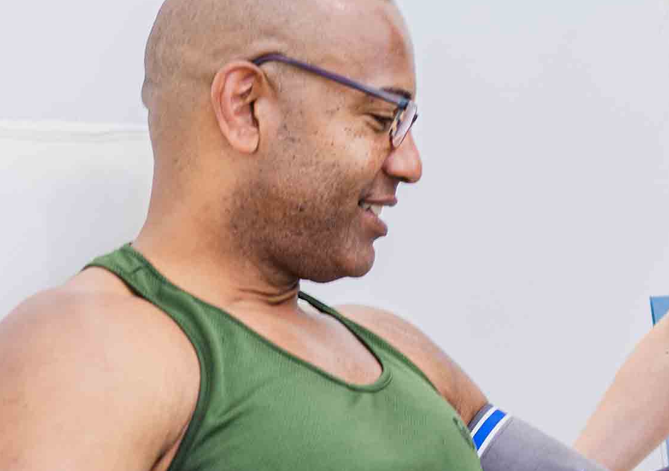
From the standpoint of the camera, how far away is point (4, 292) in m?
1.18

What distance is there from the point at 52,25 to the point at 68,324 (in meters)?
0.69

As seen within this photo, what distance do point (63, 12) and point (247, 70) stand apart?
55cm

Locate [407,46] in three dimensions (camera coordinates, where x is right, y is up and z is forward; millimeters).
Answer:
(67, 174, 1263)

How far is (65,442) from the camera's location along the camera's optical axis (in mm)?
947

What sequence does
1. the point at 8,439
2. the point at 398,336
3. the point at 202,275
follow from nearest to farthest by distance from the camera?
1. the point at 8,439
2. the point at 202,275
3. the point at 398,336

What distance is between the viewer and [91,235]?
1277 mm

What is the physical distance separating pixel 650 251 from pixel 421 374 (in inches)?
45.9

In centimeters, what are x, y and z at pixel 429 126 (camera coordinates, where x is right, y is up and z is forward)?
(16, 19, 235)

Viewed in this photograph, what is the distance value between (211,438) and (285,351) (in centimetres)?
12

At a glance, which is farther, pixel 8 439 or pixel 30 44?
pixel 30 44

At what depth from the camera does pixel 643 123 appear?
2380 mm

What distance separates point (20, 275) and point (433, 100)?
126cm

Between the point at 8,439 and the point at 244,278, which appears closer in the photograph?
the point at 8,439

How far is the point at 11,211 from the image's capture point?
1.21m

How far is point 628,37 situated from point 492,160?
325 mm

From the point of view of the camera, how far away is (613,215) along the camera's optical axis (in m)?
2.37

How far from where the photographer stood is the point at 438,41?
2354 millimetres

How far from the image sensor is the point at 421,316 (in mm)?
2343

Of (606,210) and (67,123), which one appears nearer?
(67,123)

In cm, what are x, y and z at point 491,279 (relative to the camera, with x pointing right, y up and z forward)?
(27, -8, 236)

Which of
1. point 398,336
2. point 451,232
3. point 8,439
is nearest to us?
point 8,439

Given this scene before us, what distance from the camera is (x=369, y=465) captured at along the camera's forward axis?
109 cm
